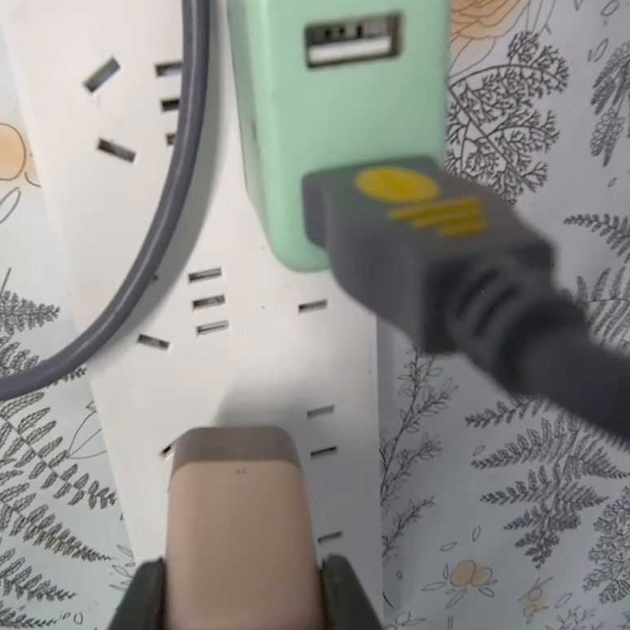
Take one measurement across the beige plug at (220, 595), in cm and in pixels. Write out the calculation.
Real size ~ 2.2 cm
Endpoints: (165, 595), (320, 595)
Apparent size = 320 - 165 = 155 px
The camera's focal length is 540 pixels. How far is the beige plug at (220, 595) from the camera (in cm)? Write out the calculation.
Depth = focal length * real size / apparent size = 540 * 2.2 / 155 = 7.7 cm
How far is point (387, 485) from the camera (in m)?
0.20
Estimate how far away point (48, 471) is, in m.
0.17
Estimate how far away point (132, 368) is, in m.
0.13
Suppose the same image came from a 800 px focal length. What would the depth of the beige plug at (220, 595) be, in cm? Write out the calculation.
Depth = focal length * real size / apparent size = 800 * 2.2 / 155 = 11.4 cm
